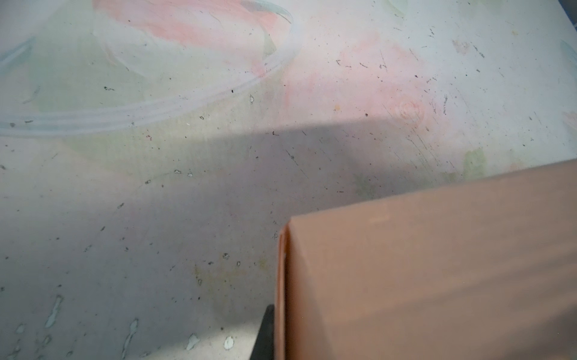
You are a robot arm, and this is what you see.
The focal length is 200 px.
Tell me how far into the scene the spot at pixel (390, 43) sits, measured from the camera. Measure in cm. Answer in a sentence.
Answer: Looking through the camera, the spot at pixel (390, 43) is about 24.6 centimetres away.
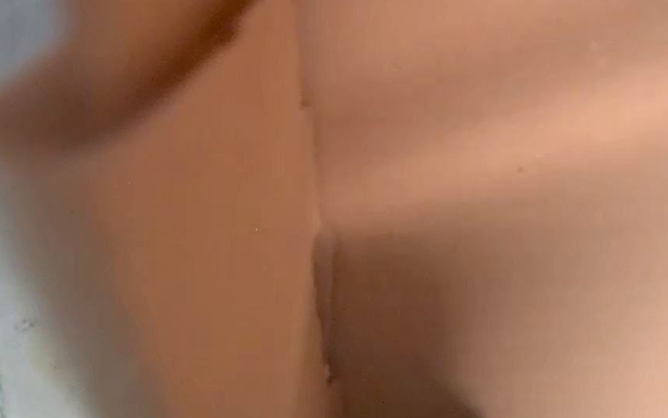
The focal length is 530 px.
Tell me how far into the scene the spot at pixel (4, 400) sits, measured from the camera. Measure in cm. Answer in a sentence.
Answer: Looking through the camera, the spot at pixel (4, 400) is about 13.5 centimetres away.
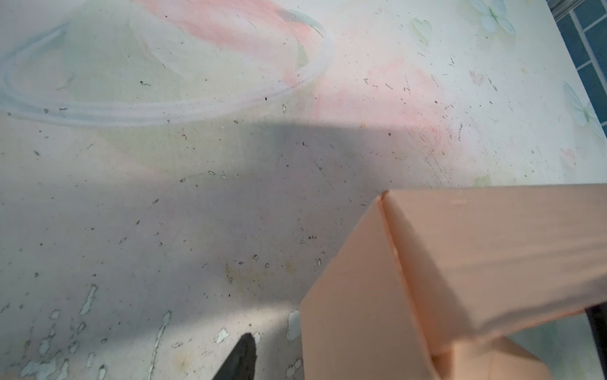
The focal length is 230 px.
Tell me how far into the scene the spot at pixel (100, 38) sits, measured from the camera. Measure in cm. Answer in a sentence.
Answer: Looking through the camera, the spot at pixel (100, 38) is about 18.6 centimetres away.
